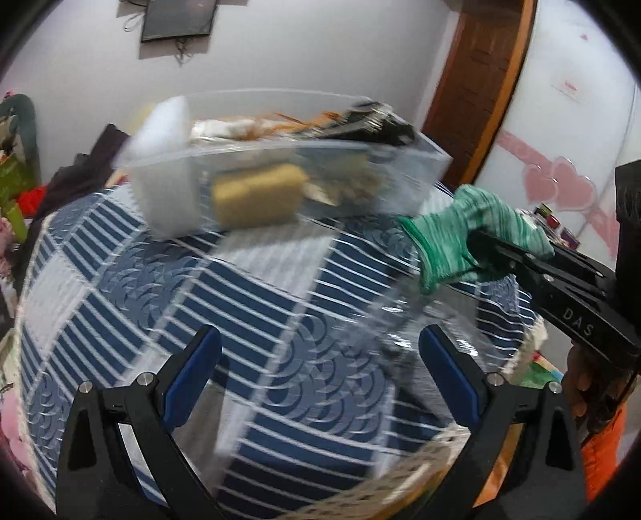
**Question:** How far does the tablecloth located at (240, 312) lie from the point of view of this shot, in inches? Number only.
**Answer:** 5.6

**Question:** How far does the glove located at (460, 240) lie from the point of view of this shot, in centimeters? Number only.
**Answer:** 13.6

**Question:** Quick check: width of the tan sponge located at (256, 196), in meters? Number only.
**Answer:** 0.067

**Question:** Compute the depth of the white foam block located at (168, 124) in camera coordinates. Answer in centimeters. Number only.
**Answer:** 12.7

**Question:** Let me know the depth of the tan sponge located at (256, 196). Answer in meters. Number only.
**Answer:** 0.165

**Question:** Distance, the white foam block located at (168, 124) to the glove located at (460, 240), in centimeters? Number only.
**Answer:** 20.9

